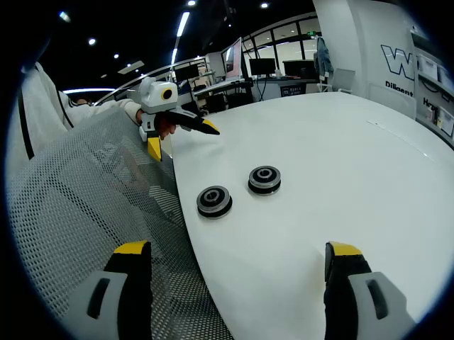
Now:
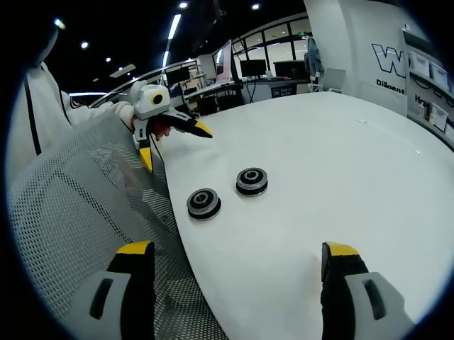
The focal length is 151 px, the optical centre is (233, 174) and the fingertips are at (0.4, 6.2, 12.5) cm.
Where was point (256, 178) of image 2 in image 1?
[269, 177]
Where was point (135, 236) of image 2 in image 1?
[142, 234]
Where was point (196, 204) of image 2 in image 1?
[207, 202]
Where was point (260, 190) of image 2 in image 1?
[273, 189]
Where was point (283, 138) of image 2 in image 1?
[294, 135]
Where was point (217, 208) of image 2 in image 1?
[228, 207]
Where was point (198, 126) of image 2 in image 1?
[206, 123]
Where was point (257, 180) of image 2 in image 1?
[270, 178]
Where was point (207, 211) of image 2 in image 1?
[217, 210]
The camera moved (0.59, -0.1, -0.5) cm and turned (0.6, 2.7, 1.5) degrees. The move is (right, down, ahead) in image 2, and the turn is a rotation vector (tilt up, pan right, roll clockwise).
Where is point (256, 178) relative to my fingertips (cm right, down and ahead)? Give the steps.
Same point in image 1: (269, 177)
Lens distortion: small
Corrected for the turn = (269, 177) rotated by (-0.6, -2.7, -1.5) degrees = (262, 178)
Shift in x = 262 - 256 = 6 px, too small to triangulate
Estimated depth ~ 19.5 cm
Right of the camera = (x - centre x) * depth / focal length = (256 - 233) * 19.5 / 151 = 3.0 cm
Down from the camera = (y - centre y) * depth / focal length = (178 - 174) * 19.5 / 151 = 0.5 cm
From the fingertips = (right, down, depth) - fingertips = (3.0, 0.5, 19.5) - (0.4, 6.2, 12.5) = (2.6, -5.7, 7.0) cm
Would closing now pinch that exact spot? no
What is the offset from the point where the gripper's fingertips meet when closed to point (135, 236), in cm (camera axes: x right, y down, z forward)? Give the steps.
Same point in image 1: (142, 234)
Lens distortion: too large to triangulate
Estimated depth ~ 13.7 cm
Right of the camera ~ -11.4 cm
Down from the camera ~ 7.3 cm
From the fingertips = (right, down, depth) - fingertips = (-11.4, 7.3, 13.7) - (0.4, 6.2, 12.5) = (-11.8, 1.1, 1.2) cm
Would closing now pinch that exact spot? no
